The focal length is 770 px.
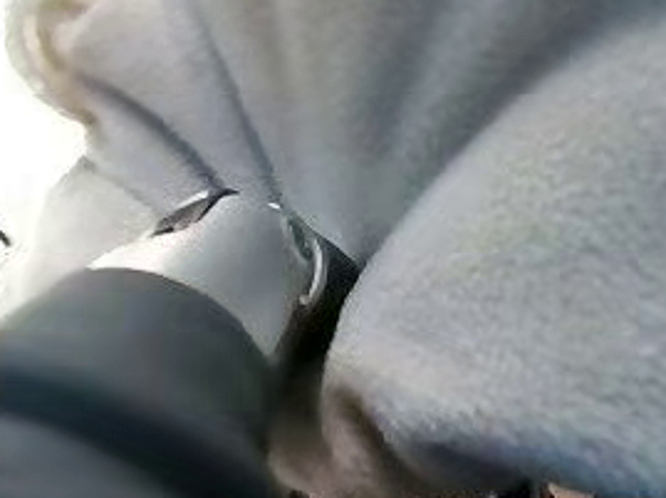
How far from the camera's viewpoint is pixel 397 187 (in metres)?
0.096

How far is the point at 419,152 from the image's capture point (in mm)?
93

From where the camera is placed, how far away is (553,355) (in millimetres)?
73

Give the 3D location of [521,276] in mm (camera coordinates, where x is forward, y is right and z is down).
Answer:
(76, 19, 3)

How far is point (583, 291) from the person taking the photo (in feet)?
0.236

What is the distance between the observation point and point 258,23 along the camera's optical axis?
0.103 meters

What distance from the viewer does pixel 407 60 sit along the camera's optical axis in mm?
91

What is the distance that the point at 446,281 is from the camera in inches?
3.24

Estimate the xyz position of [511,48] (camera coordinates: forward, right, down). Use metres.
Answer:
(0.083, 0.019, -0.021)

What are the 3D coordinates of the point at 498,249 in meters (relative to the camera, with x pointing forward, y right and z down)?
(0.078, 0.017, 0.000)

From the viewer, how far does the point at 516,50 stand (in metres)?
0.082

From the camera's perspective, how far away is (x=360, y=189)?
3.93 inches
